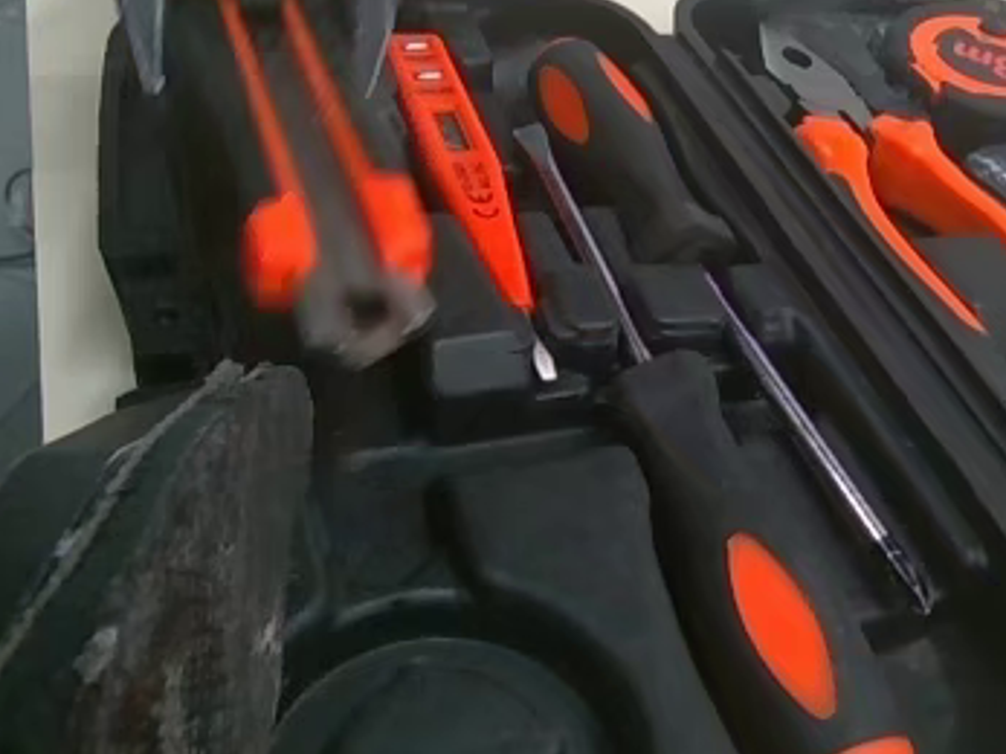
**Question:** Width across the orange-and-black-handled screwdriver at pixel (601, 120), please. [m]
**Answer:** About 0.024 metres across.

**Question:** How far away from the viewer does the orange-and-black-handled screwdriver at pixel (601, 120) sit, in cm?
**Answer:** Looks like 29.1 centimetres.

